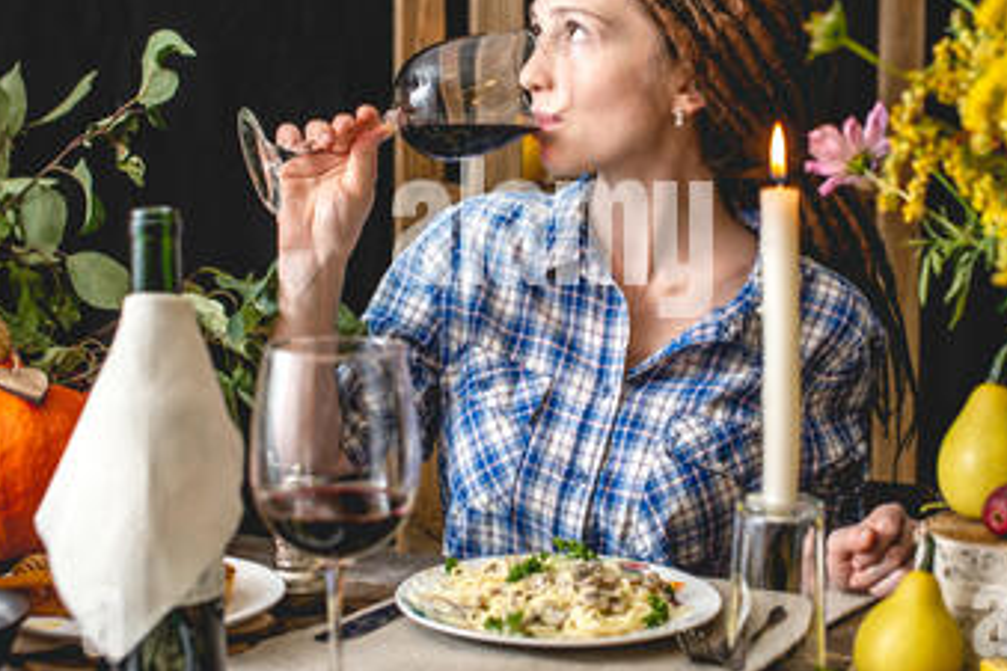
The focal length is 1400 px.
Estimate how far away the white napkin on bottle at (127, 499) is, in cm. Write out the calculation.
Endpoints: (205, 341), (81, 638)
True size ≈ 18.8 cm
Size in the image = √((205 - 81)² + (638 - 341)²) = 322 px
Distance from the camera = focal length × true size / size in the image = 1400 × 18.8 / 322 = 81.7 cm
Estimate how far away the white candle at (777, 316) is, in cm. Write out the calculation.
Endpoints: (780, 124), (780, 507)
True size ≈ 23.6 cm
Size in the image = 507 - 124 = 383 px
Distance from the camera = focal length × true size / size in the image = 1400 × 23.6 / 383 = 86.3 cm
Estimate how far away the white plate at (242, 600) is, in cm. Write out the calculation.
Endpoints: (37, 638), (273, 570)
True size ≈ 18.5 cm
Size in the image = √((273 - 37)² + (638 - 570)²) = 246 px
Distance from the camera = focal length × true size / size in the image = 1400 × 18.5 / 246 = 105.3 cm
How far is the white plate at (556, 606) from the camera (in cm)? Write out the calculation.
Endpoints: (394, 600), (721, 600)
True size ≈ 24.2 cm
Size in the image = 721 - 394 = 327 px
Distance from the camera = focal length × true size / size in the image = 1400 × 24.2 / 327 = 103.6 cm
